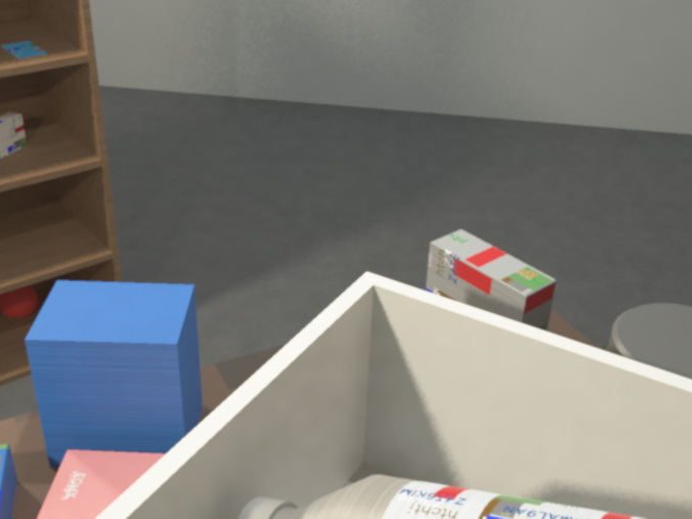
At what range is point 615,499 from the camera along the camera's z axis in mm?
407

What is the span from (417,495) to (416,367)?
0.14 meters

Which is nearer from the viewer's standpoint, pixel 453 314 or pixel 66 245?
pixel 453 314

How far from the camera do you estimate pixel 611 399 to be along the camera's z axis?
0.38 metres

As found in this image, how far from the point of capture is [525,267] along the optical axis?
0.50m

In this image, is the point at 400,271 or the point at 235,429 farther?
the point at 400,271

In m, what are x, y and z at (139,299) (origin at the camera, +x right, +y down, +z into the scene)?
(-0.110, 0.021, 0.469)

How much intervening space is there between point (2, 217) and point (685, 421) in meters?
1.82

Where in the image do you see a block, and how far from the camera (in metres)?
[115, 367], 0.444 metres

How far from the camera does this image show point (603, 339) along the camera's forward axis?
2.01 meters

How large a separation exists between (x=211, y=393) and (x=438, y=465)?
15.4 cm

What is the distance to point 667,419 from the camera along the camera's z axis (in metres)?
0.37

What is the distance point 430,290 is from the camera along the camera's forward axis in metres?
0.54

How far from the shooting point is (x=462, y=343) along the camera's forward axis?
41.3 centimetres

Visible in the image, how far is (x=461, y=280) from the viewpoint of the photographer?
0.51 metres

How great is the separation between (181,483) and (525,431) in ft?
0.57

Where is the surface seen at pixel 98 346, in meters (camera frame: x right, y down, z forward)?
(-0.123, 0.043, 0.438)

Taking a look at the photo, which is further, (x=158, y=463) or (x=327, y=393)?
(x=327, y=393)
